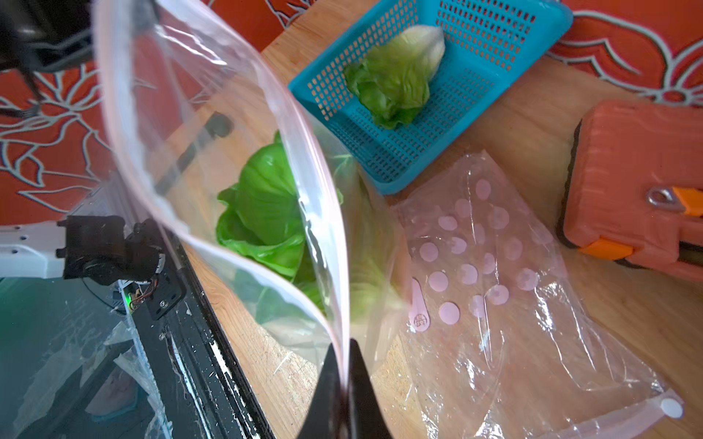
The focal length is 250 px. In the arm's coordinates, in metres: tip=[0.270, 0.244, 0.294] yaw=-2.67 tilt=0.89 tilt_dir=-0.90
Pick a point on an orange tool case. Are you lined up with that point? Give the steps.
Orange tool case: pixel (631, 220)
Going straight down, the gripper lands at: (391, 333)
Error right in the picture: about 0.276 m
Error up in the picture: about 0.114 m
Picture right, in the arm's axes = (cos(yaw), sin(yaw)) = (cos(-2.67), sin(-2.67)) = (-0.891, -0.454)
Picture up, in the arm's axes = (-sin(yaw), cos(yaw)) = (0.454, -0.891)
Move = error right * picture right + error up * picture up = 0.276 * (-0.891, -0.454) + 0.114 * (0.454, -0.891) = (-0.194, -0.227) m
Target = tip + move = (0.270, 0.244) + (-0.194, -0.227) = (0.076, 0.017) m
Distance to move = sqrt((-0.194)^2 + (-0.227)^2) = 0.299 m
Lined up (within 0.02 m)? 0.299 >= 0.02, so no
